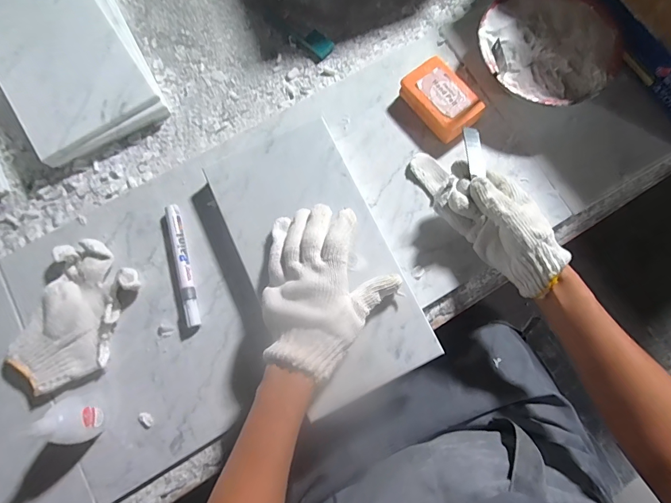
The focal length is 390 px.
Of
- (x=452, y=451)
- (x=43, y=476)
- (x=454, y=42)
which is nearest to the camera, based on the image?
(x=452, y=451)

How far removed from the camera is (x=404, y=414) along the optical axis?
44.7 centimetres

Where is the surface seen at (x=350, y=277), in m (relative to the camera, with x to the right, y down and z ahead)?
(0.018, 0.028, 0.413)

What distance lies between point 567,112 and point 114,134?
562 mm

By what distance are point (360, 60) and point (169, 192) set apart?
0.303 metres

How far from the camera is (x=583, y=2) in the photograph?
0.450m

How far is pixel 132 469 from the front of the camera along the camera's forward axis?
429 millimetres

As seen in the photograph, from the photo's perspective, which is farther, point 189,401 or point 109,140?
point 109,140

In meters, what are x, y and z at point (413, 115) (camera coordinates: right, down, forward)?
(0.101, -0.174, 0.488)

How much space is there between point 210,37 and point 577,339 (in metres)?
0.592

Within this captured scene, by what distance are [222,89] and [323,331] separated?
36.6cm

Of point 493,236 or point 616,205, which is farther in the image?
point 616,205

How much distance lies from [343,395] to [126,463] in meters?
0.241

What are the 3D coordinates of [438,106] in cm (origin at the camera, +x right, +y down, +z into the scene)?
(12.5, -17.4, 45.3)

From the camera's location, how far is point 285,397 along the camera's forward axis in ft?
1.093

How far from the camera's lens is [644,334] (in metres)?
1.164

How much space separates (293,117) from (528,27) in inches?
12.05

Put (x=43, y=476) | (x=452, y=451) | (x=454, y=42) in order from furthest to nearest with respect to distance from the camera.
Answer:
(x=454, y=42)
(x=43, y=476)
(x=452, y=451)

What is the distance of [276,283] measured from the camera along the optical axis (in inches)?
15.80

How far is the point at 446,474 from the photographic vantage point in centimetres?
35.2

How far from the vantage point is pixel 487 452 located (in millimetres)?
373

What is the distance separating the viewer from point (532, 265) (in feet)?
1.221

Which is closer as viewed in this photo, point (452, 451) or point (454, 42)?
point (452, 451)
